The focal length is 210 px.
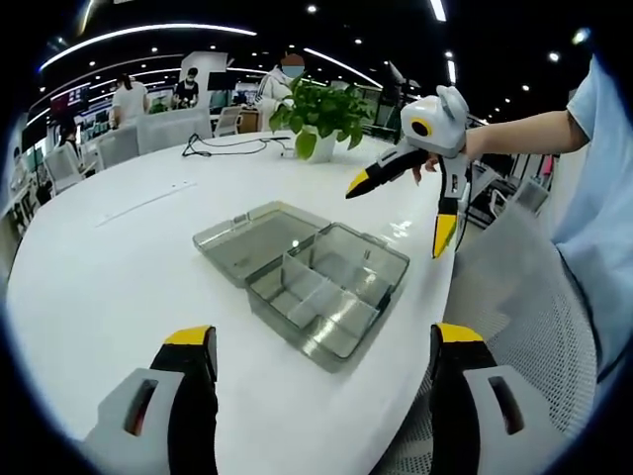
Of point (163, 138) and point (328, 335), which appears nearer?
point (328, 335)

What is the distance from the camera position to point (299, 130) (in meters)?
0.60

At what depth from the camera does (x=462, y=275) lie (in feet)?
0.98

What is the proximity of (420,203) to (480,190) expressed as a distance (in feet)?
2.94

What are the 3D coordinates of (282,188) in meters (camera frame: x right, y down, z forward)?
(-0.091, -0.110, 0.469)

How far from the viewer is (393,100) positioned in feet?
5.59

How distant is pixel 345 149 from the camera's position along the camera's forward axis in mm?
990

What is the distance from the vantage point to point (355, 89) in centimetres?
58.6

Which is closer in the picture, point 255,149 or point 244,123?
point 255,149

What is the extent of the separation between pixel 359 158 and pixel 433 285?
72.7 cm

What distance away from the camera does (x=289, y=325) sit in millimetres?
156

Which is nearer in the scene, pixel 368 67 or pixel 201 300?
pixel 201 300

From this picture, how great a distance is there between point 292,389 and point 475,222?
309.9 centimetres

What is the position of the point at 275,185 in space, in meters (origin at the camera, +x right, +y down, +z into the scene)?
(-0.110, -0.120, 0.479)

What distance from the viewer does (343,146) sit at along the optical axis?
1050 millimetres

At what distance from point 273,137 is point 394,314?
107.9cm

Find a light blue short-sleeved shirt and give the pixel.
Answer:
(593, 218)

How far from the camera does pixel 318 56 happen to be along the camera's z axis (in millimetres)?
3777
